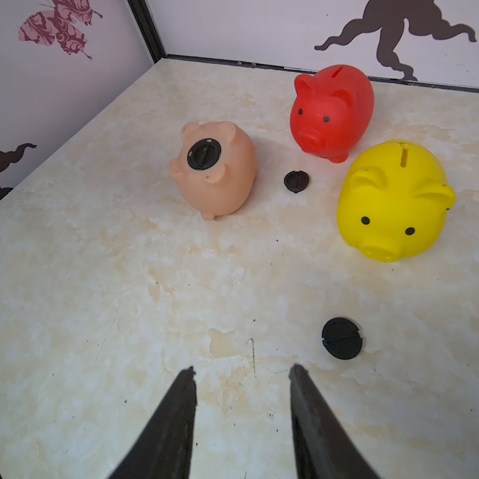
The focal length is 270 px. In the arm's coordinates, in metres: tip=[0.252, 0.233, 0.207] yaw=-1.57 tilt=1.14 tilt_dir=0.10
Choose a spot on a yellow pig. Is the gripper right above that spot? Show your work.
Yellow pig: pixel (398, 196)
Where the gripper would land: (288, 428)
Offset right in the picture ≈ 0.119 m
Offset up in the picture ≈ 0.148 m
Picture right, in the arm's axes = (cos(yaw), sin(yaw)) = (cos(-1.57), sin(-1.57)) = (0.001, -1.000)
Picture up, in the arm's axes = (-sin(yaw), cos(yaw)) = (1.000, 0.001)
Move = offset right · picture right + offset up · picture up = 0.119 · (0.001, -1.000) + 0.148 · (1.000, 0.001) = (0.148, -0.119) m
Target = tip + move = (0.252, 0.233) + (0.148, -0.119) = (0.400, 0.114) m
Length of the move = √(0.148² + (-0.119)²) = 0.190 m
Lined up (within 0.02 m)? 0.190 ≥ 0.02, so no
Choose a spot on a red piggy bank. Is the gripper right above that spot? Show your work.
Red piggy bank: pixel (331, 112)
Where the gripper would land: (288, 428)
Offset right in the picture ≈ 0.091 m
Offset up in the picture ≈ 0.293 m
Picture right, in the arm's axes = (cos(yaw), sin(yaw)) = (cos(-1.57), sin(-1.57)) = (0.001, -1.000)
Picture up, in the arm's axes = (-sin(yaw), cos(yaw)) = (1.000, 0.001)
Move = offset right · picture right + offset up · picture up = 0.091 · (0.001, -1.000) + 0.293 · (1.000, 0.001) = (0.293, -0.091) m
Target = tip + move = (0.252, 0.233) + (0.293, -0.091) = (0.545, 0.142) m
Length of the move = √(0.293² + (-0.091)²) = 0.307 m
Lined up (within 0.02 m)? 0.307 ≥ 0.02, so no
